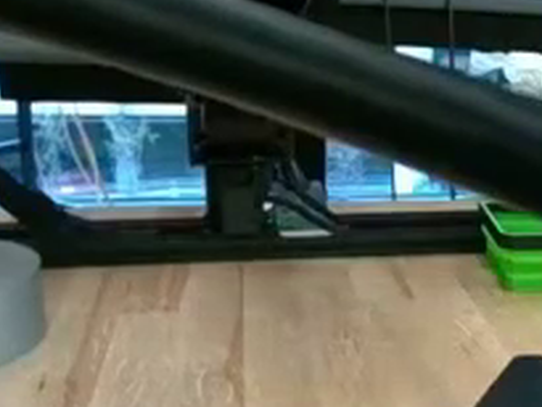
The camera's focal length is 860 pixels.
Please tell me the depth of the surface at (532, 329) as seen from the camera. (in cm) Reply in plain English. Relative to the camera, the surface at (532, 329) sits at a depth of 59.5 cm.
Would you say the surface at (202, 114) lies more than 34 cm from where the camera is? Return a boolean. True
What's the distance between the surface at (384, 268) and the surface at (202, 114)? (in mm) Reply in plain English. In the real scene, the surface at (384, 268) and the surface at (202, 114) are separated by 199 mm, point to point.
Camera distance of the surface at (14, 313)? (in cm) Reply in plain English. The camera sees the surface at (14, 313) at a depth of 59.2 cm.
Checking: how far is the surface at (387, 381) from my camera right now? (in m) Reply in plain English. The camera sees the surface at (387, 381) at a depth of 0.528 m.
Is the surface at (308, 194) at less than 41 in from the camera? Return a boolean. True
